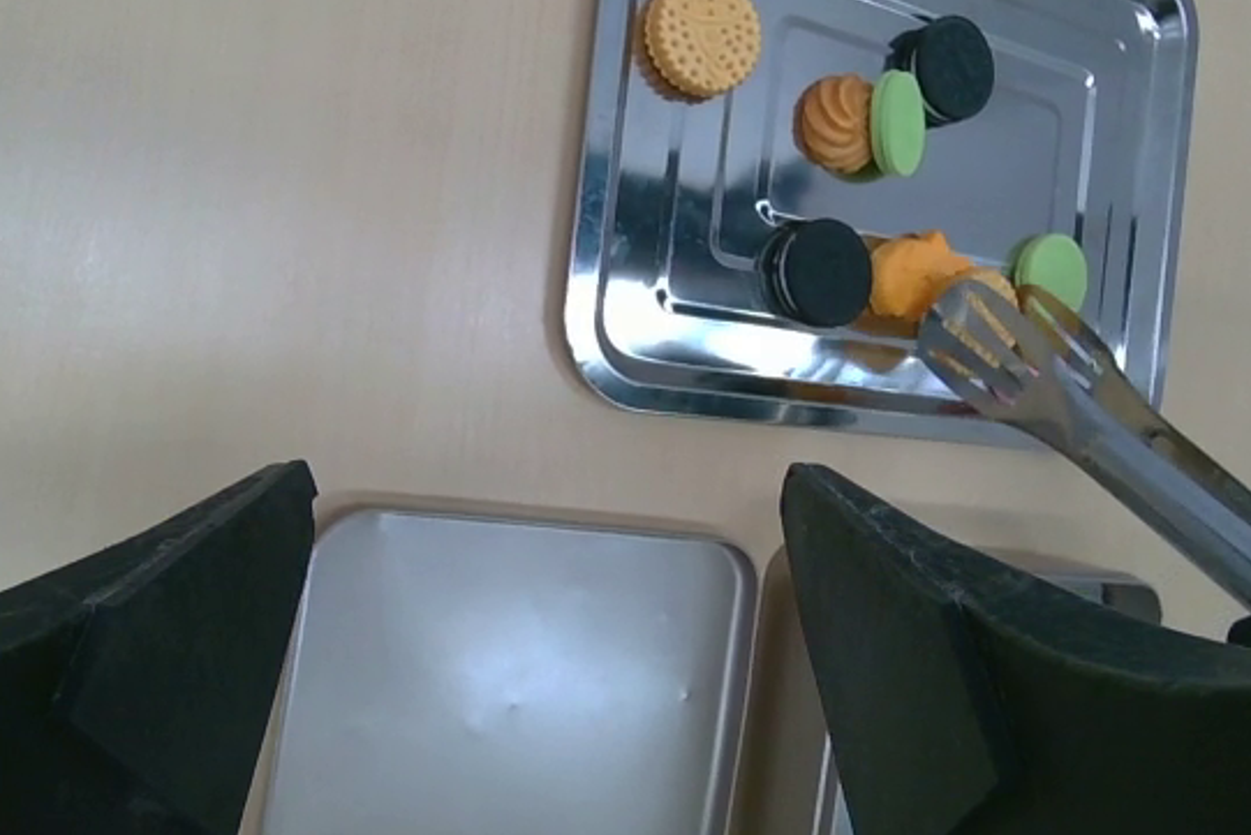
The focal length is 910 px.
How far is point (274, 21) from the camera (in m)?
0.299
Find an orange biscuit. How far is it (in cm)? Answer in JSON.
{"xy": [704, 38], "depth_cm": 35.2}
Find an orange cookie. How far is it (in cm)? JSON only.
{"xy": [912, 271], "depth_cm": 39.8}
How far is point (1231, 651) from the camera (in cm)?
7.3
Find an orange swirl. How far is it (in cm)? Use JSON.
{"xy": [835, 126], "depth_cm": 38.1}
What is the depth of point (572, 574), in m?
0.351
